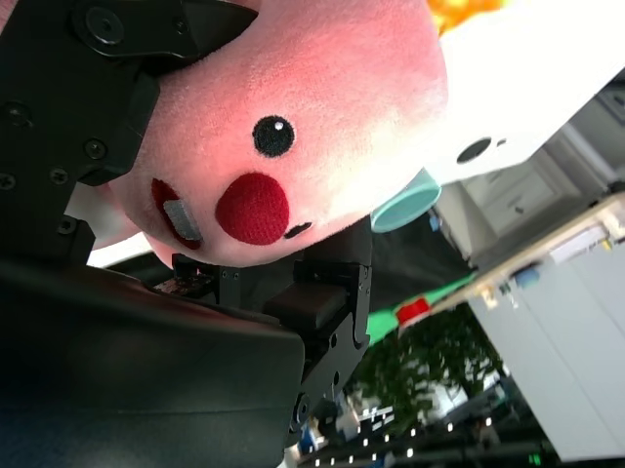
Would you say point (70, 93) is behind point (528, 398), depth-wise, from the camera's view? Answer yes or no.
no
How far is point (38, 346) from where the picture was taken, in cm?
5.2 cm
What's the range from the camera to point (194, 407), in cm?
6.8 cm
